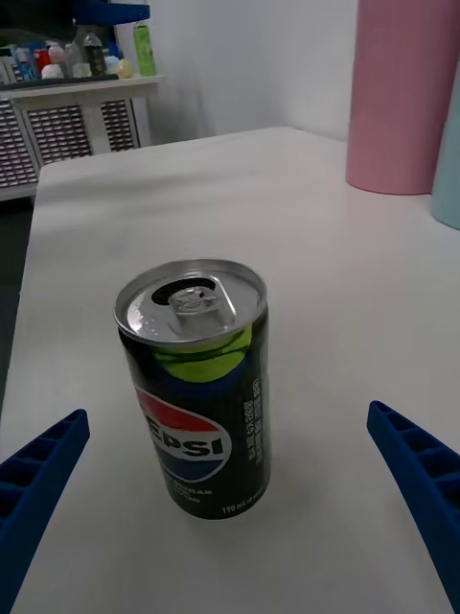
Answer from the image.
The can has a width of 0.049 meters.
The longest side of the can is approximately 0.111 meters.
